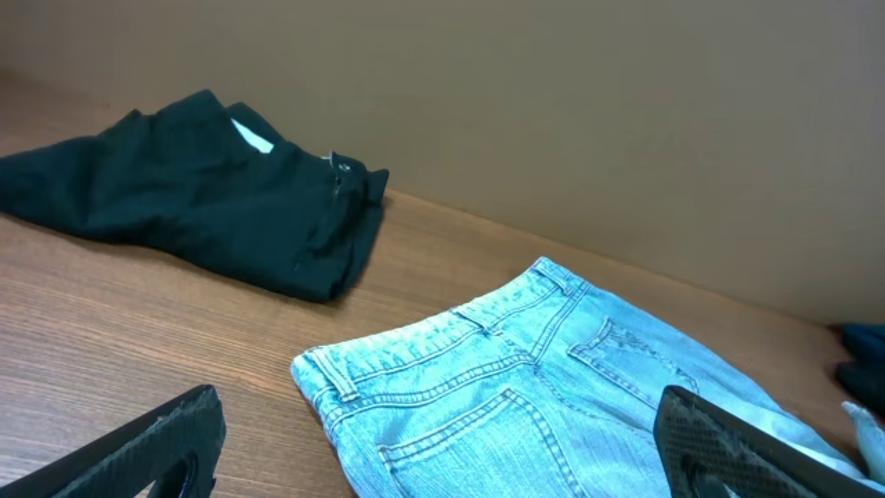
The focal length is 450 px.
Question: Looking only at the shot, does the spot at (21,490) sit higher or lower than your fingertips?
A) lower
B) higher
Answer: A) lower

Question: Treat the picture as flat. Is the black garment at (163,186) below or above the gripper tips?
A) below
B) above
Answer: B) above

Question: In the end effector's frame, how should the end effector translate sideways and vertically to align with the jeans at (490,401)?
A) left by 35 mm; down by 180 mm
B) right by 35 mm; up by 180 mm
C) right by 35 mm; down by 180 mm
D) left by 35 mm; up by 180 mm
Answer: C) right by 35 mm; down by 180 mm

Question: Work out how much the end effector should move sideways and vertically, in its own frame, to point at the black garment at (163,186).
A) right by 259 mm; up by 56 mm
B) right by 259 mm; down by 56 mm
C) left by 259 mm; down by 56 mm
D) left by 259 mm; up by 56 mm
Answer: C) left by 259 mm; down by 56 mm

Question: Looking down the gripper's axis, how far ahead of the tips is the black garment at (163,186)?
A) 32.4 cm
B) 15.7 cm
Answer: A) 32.4 cm

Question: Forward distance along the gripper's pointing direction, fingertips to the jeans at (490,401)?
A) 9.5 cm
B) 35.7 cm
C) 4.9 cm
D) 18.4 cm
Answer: D) 18.4 cm

